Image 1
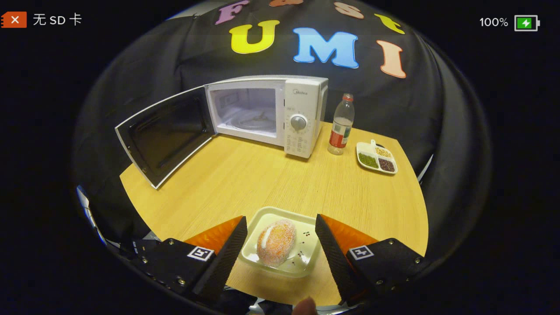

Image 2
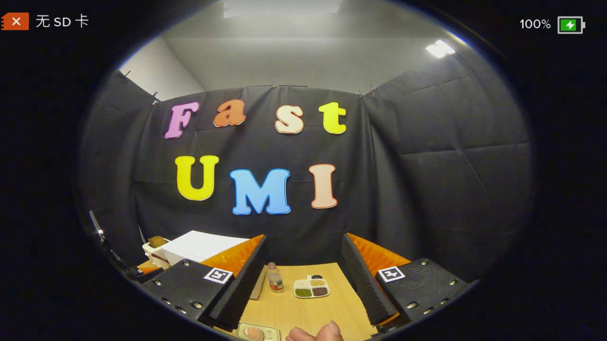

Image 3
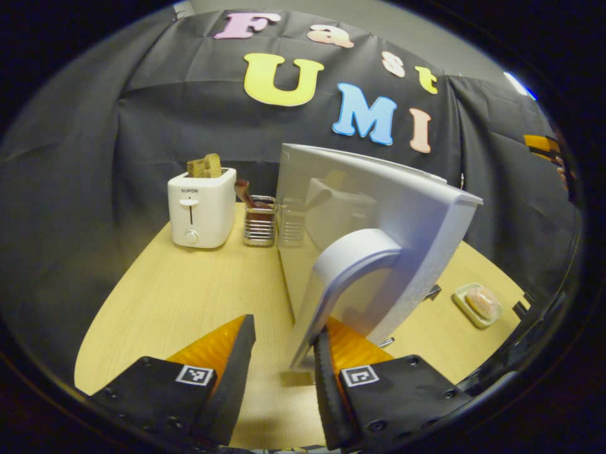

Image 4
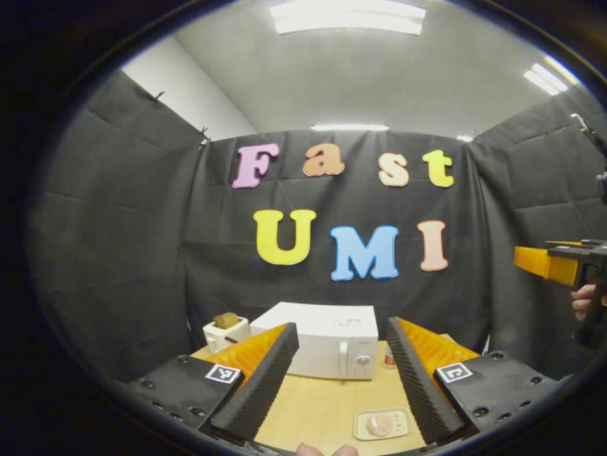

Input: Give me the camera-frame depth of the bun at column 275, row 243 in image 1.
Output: 0.179 m
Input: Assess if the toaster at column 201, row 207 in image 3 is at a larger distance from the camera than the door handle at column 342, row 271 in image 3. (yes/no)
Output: yes
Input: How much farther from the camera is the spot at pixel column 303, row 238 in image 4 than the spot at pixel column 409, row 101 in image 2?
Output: 0.458 m
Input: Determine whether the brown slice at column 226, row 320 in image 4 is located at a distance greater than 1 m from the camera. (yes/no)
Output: no
